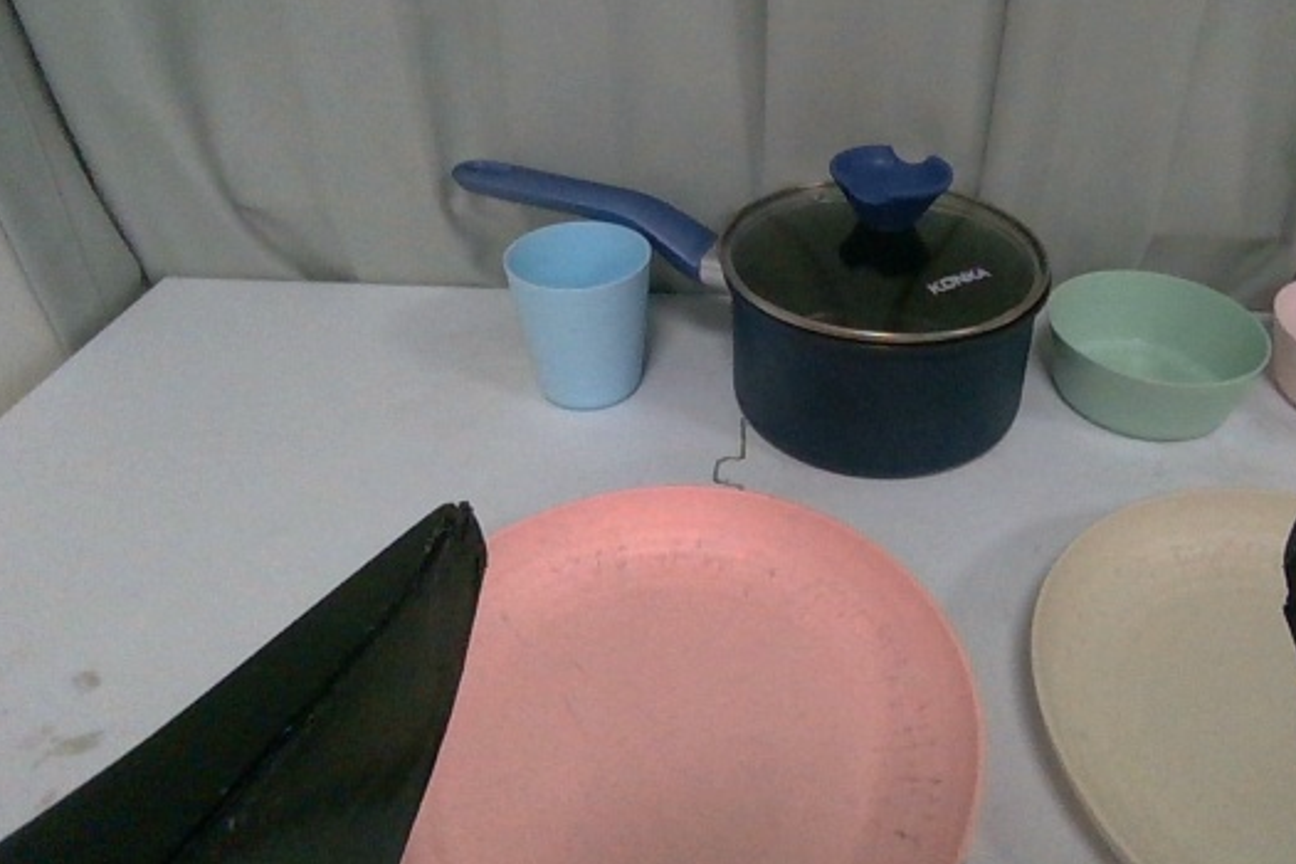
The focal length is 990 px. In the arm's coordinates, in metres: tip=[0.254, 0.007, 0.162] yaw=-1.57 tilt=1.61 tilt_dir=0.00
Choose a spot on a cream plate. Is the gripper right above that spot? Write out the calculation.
Cream plate: at (1196, 749)
Where the gripper would land: below the picture
Error right in the picture ≈ 0.157 m
Error up in the picture ≈ 0.163 m
Picture right, in the arm's axes = (cos(yaw), sin(yaw)) = (cos(-1.57), sin(-1.57)) = (0.001, -1.000)
Picture up, in the arm's axes = (-sin(yaw), cos(yaw)) = (1.000, 0.001)
Move = error right × picture right + error up × picture up = 0.157 × (0.001, -1.000) + 0.163 × (1.000, 0.001) = (0.163, -0.157) m
Target = tip + move = (0.254, 0.007) + (0.163, -0.157) = (0.417, -0.150) m
Distance to move = √(0.163² + (-0.157)²) = 0.226 m
Lined up (within 0.02 m)? 0.226 ≥ 0.02, so no
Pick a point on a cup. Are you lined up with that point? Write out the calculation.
Cup: at (581, 292)
Where the gripper would land: below the picture
Error right in the picture ≈ -0.098 m
Error up in the picture ≈ 0.361 m
Picture right, in the arm's axes = (cos(yaw), sin(yaw)) = (cos(-1.57), sin(-1.57)) = (0.001, -1.000)
Picture up, in the arm's axes = (-sin(yaw), cos(yaw)) = (1.000, 0.001)
Move = error right × picture right + error up × picture up = -0.098 × (0.001, -1.000) + 0.361 × (1.000, 0.001) = (0.361, 0.098) m
Target = tip + move = (0.254, 0.007) + (0.361, 0.098) = (0.615, 0.105) m
Distance to move = √(0.361² + 0.098²) = 0.374 m
Lined up (within 0.02 m)? 0.374 ≥ 0.02, so no
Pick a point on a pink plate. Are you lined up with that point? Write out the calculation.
Pink plate: at (712, 692)
Where the gripper would land: below the picture
Error right in the picture ≈ -0.023 m
Error up in the picture ≈ 0.189 m
Picture right, in the arm's axes = (cos(yaw), sin(yaw)) = (cos(-1.57), sin(-1.57)) = (0.001, -1.000)
Picture up, in the arm's axes = (-sin(yaw), cos(yaw)) = (1.000, 0.001)
Move = error right × picture right + error up × picture up = -0.023 × (0.001, -1.000) + 0.189 × (1.000, 0.001) = (0.189, 0.023) m
Target = tip + move = (0.254, 0.007) + (0.189, 0.023) = (0.443, 0.030) m
Distance to move = √(0.189² + 0.023²) = 0.190 m
Lined up (within 0.02 m)? 0.190 ≥ 0.02, so no
